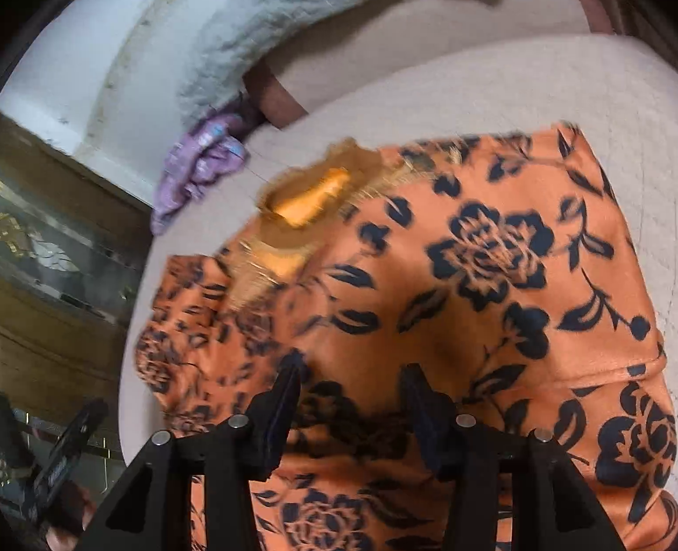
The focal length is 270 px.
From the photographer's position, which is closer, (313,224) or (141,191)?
(313,224)

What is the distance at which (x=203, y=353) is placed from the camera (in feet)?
0.793

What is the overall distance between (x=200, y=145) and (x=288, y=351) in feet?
1.574

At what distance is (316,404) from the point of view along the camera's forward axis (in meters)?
0.136

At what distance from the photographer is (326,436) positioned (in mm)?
147

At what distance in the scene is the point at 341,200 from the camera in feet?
0.761

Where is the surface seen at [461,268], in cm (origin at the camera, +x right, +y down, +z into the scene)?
(6.6, -0.5, 13.6)

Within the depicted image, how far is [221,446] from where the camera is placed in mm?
60

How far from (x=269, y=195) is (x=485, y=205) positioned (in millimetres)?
226

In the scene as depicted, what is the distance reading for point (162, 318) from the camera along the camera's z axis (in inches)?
10.27

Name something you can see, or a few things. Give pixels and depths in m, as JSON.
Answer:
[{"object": "crumpled purple garment", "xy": [198, 164], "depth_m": 0.472}]

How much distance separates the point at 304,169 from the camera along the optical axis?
281 mm

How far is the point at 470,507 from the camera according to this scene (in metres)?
0.037

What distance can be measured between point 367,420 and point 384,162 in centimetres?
20.7

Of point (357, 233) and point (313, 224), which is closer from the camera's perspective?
point (357, 233)

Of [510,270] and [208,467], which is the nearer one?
[208,467]

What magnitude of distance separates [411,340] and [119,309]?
1197mm

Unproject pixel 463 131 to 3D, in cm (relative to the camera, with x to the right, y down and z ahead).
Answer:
(11.2, -13.6, 20.6)
